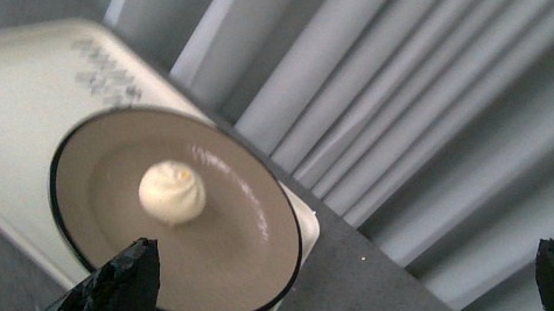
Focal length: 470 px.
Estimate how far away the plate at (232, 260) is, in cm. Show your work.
Real size ≈ 21.4 cm
Opposite edges: (62, 141), (289, 286)
Size in pixels = √((289 − 62)² + (286 − 141)²) = 269 px
Distance = focal length × real size / size in pixels = 470 × 21.4 / 269 = 37.4 cm
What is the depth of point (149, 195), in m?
0.377
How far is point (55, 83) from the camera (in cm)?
45.5
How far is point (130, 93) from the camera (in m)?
0.514
